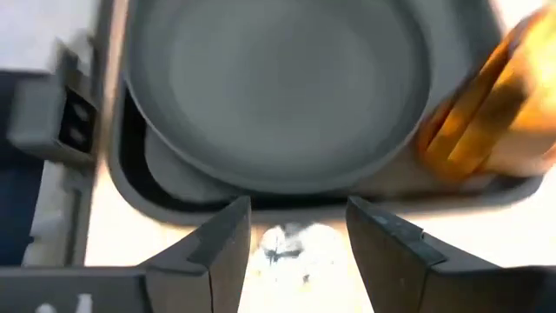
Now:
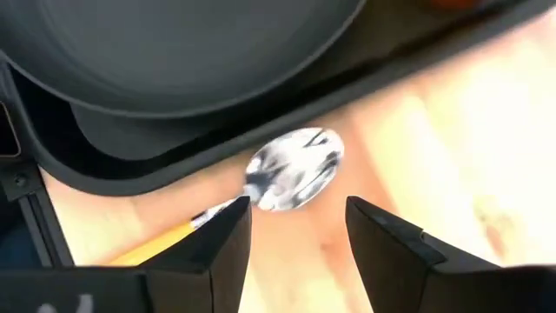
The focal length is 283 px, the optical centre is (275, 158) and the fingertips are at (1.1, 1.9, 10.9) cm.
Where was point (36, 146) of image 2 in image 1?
[114, 157]
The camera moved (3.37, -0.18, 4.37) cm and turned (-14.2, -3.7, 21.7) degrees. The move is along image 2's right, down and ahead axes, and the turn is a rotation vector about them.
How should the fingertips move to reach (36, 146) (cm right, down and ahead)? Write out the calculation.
In image 1: (114, 157)
Lens distortion: small
Corrected for the turn = (114, 157) rotated by (14.2, 3.7, -21.7) degrees = (134, 144)
Disparity in x = 134 - 36 = 98 px
Pixels from centre = 134 - 275 = -141 px
Depth = (focal length * move right - pixels from centre * move ahead) / disparity = (283 * 3.37 - (-141) * 4.37) / 98 = (953.71 - (-616.17)) / 98 = 1569.88 / 98 = 16.0 cm
Right of the camera = (x - centre x) * depth / focal length = (36 - 275) * 16.0 / 283 = -13.5 cm
Down from the camera = (y - centre y) * depth / focal length = (146 - 158) * 16.0 / 283 = -0.7 cm
From the fingertips = (right, down, depth) - fingertips = (-13.5, -0.7, 16.0) - (1.1, 1.9, 10.9) = (-14.6, -2.6, 5.1) cm
Between the fingers? no
